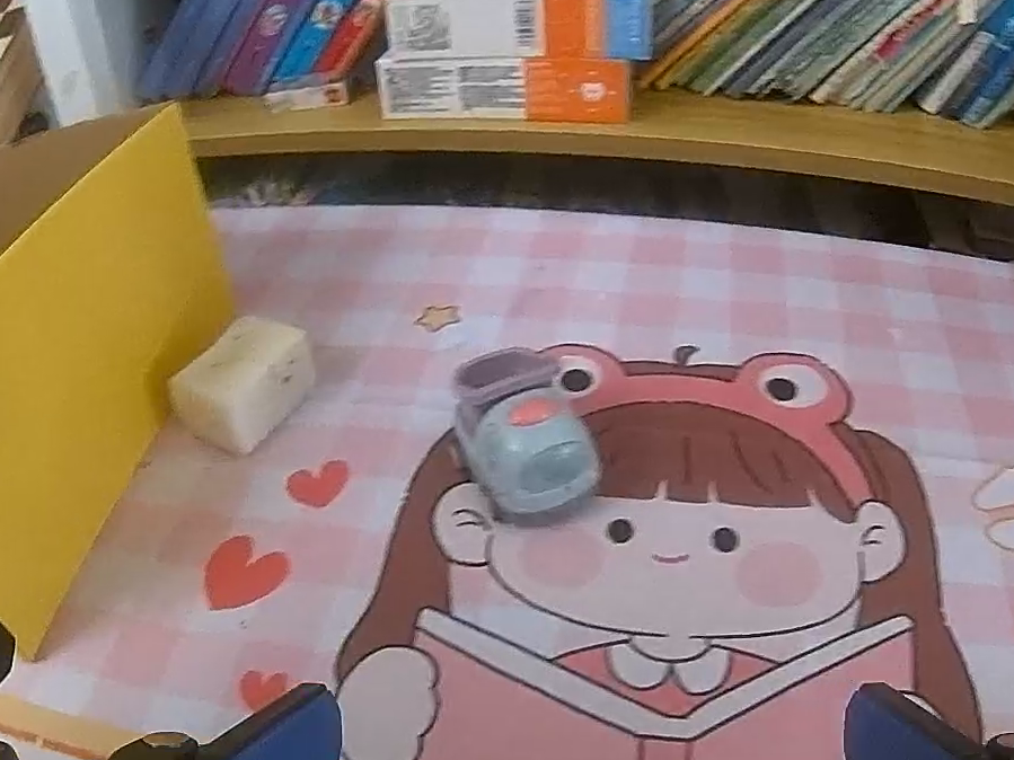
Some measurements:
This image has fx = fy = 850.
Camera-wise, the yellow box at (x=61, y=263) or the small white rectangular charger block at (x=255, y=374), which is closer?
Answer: The yellow box
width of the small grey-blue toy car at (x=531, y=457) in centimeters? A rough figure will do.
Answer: Roughly 4cm
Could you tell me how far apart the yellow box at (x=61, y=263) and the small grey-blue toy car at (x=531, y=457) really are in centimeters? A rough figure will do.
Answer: Roughly 19cm
